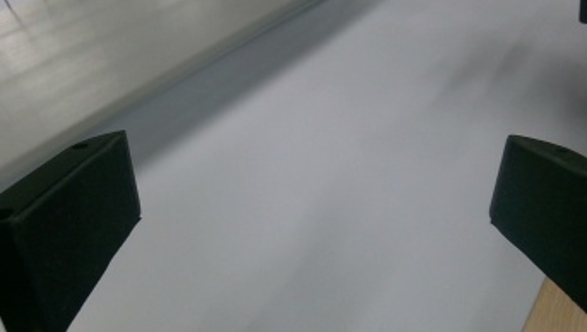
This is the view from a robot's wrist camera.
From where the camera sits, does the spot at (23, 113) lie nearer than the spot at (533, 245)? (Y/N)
N
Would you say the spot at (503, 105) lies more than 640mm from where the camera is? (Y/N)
N
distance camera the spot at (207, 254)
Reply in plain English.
From the viewpoint of this photo, the spot at (207, 254) is 182mm away.
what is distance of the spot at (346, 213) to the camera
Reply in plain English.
The camera sees the spot at (346, 213) at a depth of 201mm.
